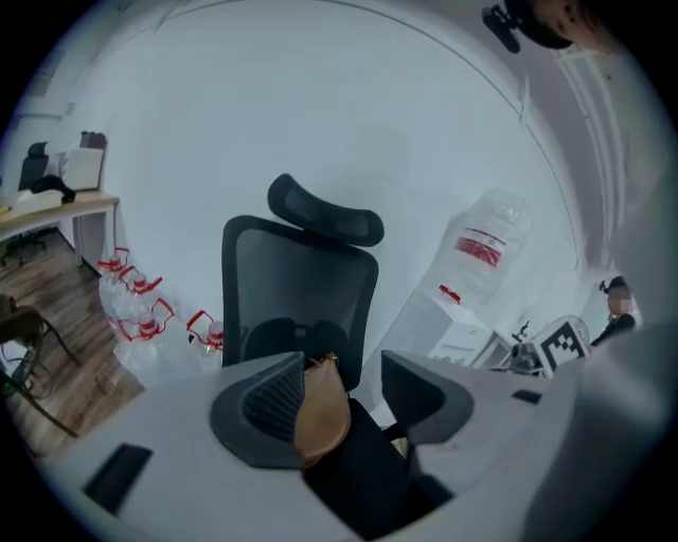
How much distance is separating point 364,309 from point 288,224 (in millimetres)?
388

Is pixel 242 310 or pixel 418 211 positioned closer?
pixel 242 310

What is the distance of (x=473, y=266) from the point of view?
0.493m

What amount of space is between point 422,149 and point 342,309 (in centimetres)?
68.3

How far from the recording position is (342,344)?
496mm

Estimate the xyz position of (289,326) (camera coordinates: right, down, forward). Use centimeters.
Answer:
(-14.4, 15.9, 42.8)

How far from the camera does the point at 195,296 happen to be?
0.515 meters

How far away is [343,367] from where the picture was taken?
0.483m

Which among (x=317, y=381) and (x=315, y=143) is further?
(x=315, y=143)

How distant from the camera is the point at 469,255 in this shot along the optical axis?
50.5cm

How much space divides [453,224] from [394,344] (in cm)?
62.6

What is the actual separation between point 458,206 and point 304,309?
29.90 inches

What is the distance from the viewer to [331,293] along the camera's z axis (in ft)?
1.671

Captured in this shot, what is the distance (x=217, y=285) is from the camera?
54.2cm

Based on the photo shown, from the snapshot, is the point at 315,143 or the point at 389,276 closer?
the point at 315,143

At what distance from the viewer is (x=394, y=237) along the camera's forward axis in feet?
2.033

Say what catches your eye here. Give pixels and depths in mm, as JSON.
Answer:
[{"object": "bag", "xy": [321, 408], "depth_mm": 348}]

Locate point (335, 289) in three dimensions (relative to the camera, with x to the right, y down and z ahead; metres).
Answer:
(-0.017, 0.062, 0.519)
